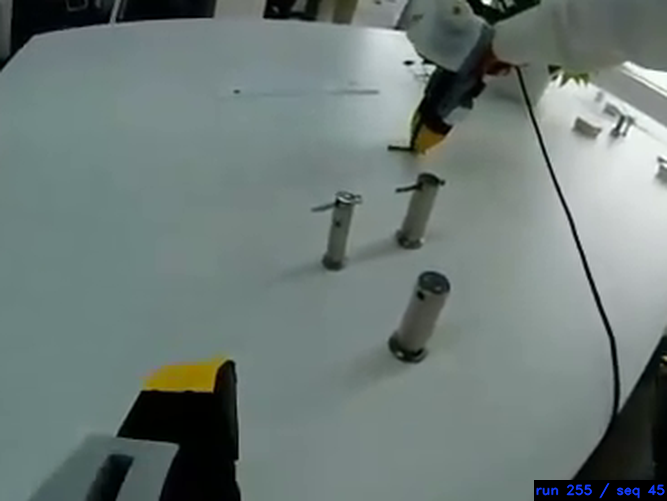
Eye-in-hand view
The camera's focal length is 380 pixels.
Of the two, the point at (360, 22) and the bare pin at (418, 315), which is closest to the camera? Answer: The bare pin at (418, 315)
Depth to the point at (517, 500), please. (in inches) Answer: Roughly 7 inches
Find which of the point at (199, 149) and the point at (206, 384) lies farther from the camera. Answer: The point at (199, 149)
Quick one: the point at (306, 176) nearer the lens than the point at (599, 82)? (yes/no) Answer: Yes
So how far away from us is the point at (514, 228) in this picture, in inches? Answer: Roughly 15 inches
